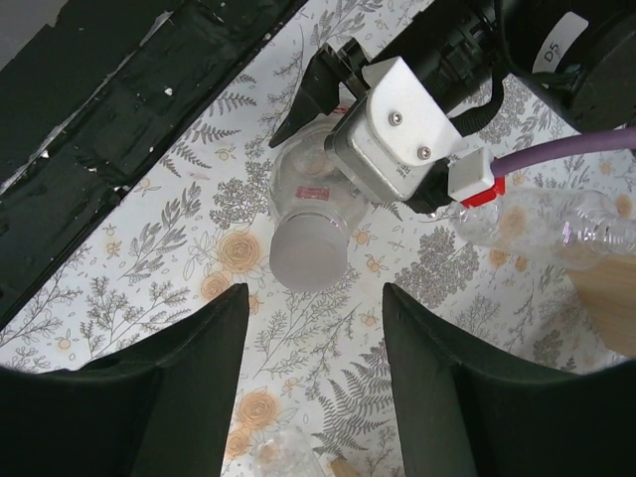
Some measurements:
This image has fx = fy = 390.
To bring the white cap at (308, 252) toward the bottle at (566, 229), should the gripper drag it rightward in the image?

Yes

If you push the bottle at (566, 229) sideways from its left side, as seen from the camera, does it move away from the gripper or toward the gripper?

Away from the gripper

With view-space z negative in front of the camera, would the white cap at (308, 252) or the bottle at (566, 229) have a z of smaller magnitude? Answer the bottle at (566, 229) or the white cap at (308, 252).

The white cap

